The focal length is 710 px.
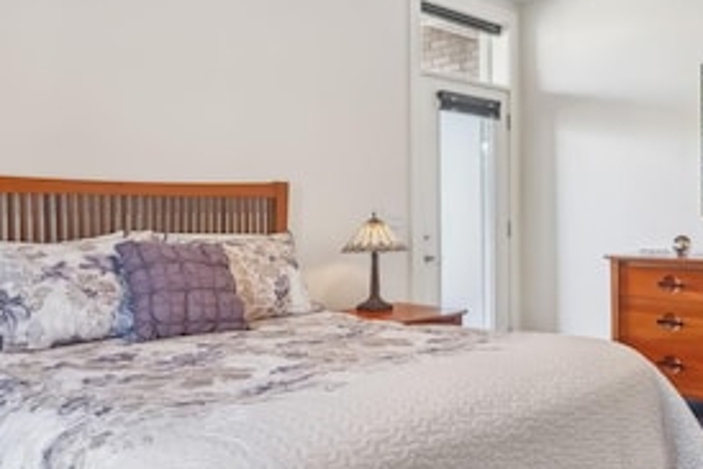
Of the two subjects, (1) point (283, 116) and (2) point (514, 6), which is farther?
(2) point (514, 6)

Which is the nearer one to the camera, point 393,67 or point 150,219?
point 150,219

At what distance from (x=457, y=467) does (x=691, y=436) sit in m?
0.97

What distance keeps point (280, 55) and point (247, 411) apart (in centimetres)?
257

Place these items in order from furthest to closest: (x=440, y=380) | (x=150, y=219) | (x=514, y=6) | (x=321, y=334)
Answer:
(x=514, y=6) → (x=150, y=219) → (x=321, y=334) → (x=440, y=380)

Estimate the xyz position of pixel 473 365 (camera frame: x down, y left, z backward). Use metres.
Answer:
(0.33, -0.32, -1.76)

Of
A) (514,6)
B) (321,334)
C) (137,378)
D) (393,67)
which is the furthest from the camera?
(514,6)

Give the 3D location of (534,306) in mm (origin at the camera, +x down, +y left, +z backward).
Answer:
(515, -1334, -4922)

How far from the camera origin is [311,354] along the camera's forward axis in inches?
82.6

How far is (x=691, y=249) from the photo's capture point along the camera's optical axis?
398cm

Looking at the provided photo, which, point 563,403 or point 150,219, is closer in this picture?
point 563,403

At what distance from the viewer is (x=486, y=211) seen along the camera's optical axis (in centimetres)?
482

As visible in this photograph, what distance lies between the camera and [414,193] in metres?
4.26

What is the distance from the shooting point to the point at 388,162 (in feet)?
13.6

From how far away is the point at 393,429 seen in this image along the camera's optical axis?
1361 mm

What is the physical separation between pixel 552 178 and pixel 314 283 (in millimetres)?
1958

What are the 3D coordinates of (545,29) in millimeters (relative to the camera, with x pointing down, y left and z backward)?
(-1450, -1385, -4820)

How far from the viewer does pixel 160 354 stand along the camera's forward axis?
2225 mm

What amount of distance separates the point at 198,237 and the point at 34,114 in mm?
765

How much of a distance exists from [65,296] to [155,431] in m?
1.26

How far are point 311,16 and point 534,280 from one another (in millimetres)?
2387

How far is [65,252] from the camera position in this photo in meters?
2.66

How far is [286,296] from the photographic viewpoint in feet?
9.92
